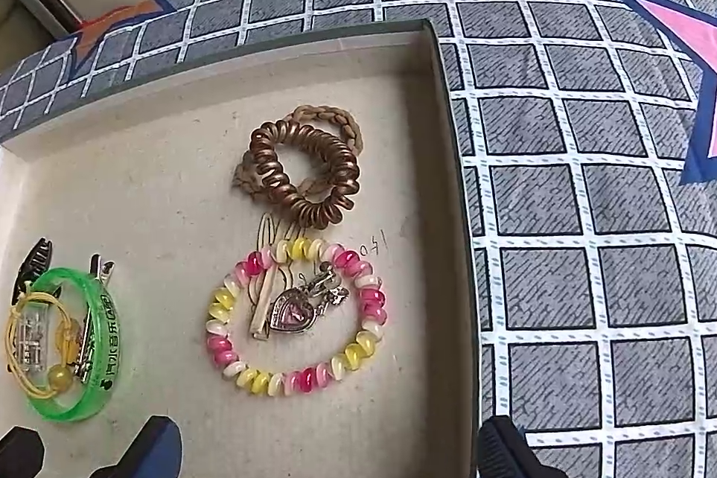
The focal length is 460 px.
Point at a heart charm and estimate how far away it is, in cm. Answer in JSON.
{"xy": [292, 312], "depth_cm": 18.2}
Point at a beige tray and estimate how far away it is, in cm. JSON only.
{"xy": [444, 109], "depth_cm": 16.6}
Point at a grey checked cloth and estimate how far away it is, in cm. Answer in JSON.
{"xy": [637, 280], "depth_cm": 15.5}
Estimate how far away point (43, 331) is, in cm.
21.7
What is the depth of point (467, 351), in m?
0.15
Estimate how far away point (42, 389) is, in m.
0.20
